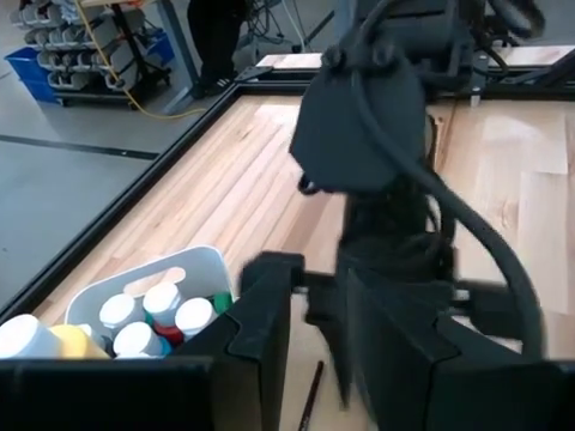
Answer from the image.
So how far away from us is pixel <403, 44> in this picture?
about 24.2 centimeters
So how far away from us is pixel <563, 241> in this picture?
about 37.0 centimeters
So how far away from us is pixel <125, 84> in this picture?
about 281.4 centimeters
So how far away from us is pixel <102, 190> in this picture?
about 222.3 centimeters
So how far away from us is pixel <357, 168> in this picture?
about 18.2 centimeters
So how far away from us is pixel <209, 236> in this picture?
about 47.7 centimeters
